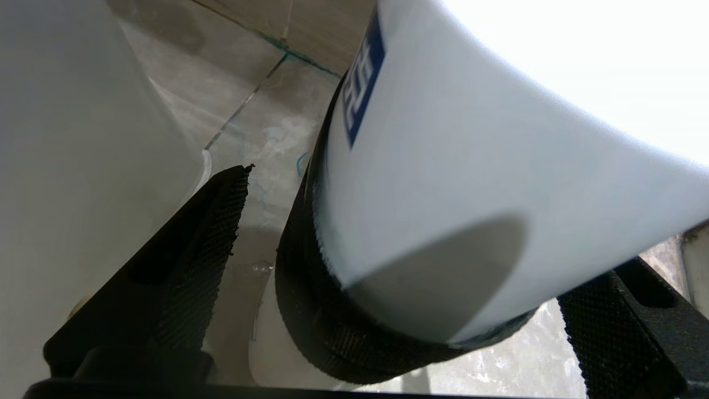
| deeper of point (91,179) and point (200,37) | point (200,37) |
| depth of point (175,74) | 31 cm |
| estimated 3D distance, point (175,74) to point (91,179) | 18 cm |
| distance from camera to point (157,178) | 22 cm |
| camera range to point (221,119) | 31 cm |
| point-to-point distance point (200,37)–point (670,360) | 39 cm |
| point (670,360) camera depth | 7 cm |
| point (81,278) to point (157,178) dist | 7 cm |
